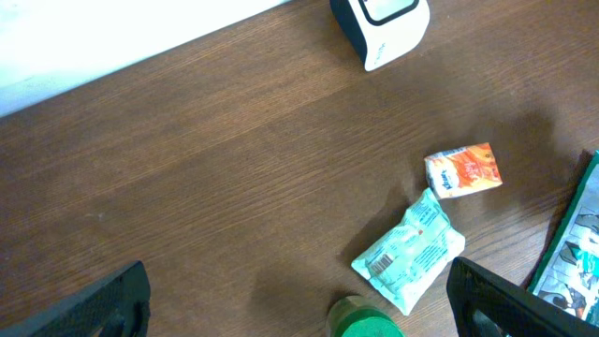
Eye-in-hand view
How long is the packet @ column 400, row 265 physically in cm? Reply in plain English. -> I'd say 11.2 centimeters.
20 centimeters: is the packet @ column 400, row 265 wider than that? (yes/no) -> No.
